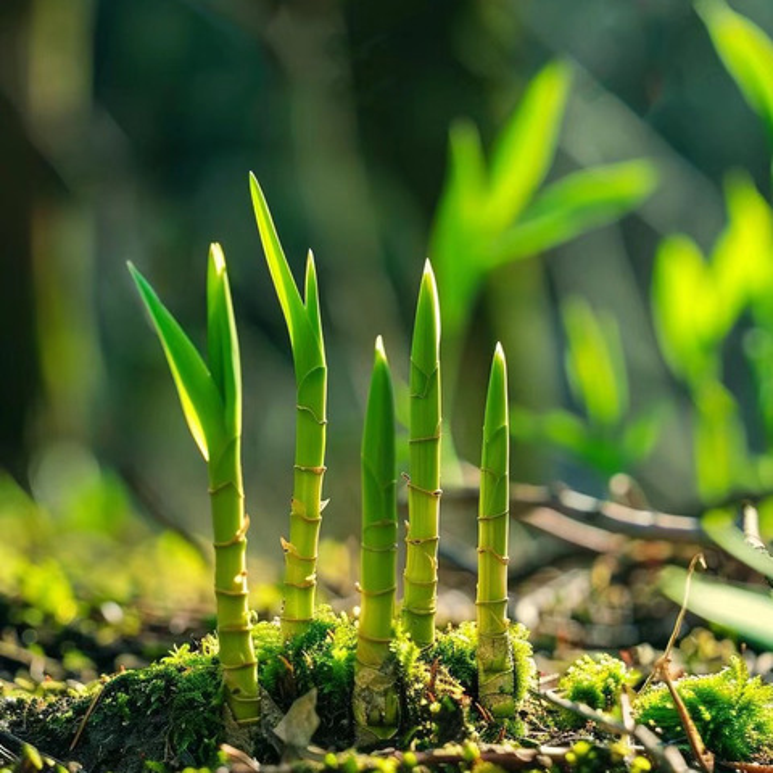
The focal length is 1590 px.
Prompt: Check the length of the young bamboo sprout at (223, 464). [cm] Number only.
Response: 12.5

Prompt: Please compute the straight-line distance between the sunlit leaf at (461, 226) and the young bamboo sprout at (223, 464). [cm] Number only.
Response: 35.9

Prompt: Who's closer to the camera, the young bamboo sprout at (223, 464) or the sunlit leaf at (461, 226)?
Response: young bamboo sprout

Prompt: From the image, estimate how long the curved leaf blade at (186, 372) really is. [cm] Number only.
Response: 5.2

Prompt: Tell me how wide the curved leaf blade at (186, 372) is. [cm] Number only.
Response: 0.9

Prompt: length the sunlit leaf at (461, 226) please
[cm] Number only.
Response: 10.2

